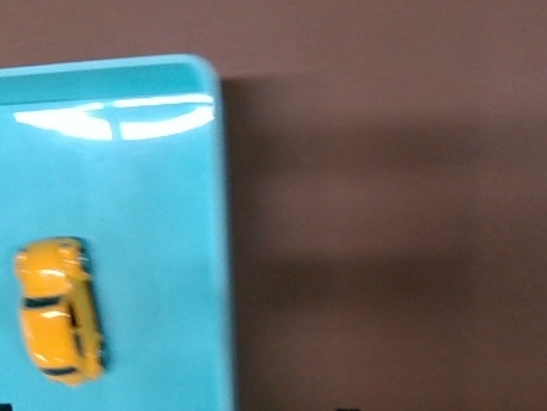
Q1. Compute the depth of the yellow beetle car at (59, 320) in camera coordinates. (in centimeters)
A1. 35.8cm.

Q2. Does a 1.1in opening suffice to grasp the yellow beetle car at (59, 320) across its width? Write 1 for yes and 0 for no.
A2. 0

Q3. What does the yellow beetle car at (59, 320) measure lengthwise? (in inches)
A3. 4.0in.

